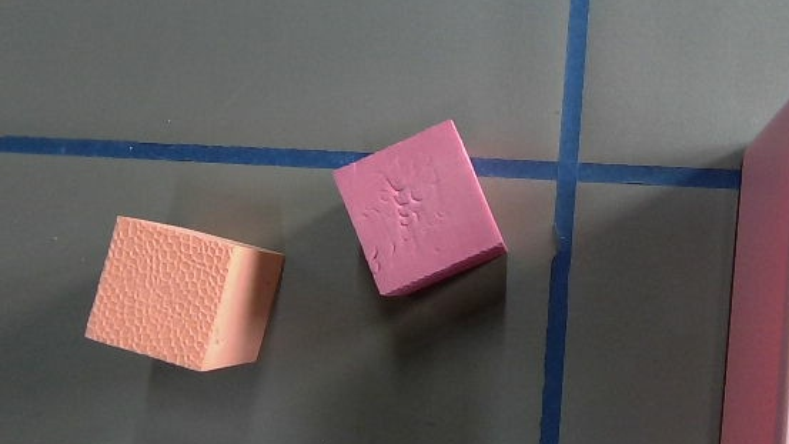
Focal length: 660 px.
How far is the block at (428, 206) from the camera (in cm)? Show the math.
True span ≈ 5.9 cm
Opposite edges: (359, 236), (480, 185)
Span in pixels = √((480 - 359)² + (236 - 185)²) = 131 px
Depth = focal length · true span / span in pixels = 660 · 5.9 / 131 = 29.7 cm
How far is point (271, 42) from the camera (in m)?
0.369
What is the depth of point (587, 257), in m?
0.344
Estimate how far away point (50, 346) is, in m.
0.375
